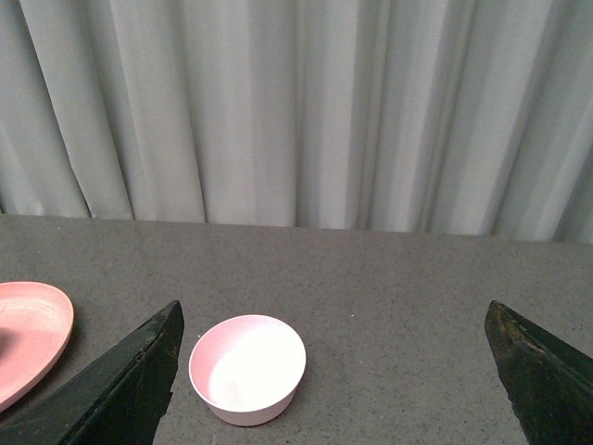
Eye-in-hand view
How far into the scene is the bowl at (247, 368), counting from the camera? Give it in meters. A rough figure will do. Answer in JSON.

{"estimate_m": 0.43}

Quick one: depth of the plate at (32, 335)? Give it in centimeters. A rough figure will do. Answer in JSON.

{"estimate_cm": 46}

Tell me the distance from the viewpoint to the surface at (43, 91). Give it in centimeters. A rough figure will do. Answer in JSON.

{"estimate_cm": 60}

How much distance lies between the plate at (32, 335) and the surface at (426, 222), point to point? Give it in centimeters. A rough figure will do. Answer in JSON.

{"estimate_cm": 68}

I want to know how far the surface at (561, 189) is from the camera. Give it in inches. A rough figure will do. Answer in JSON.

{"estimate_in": 25}

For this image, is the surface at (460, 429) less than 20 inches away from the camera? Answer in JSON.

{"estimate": true}

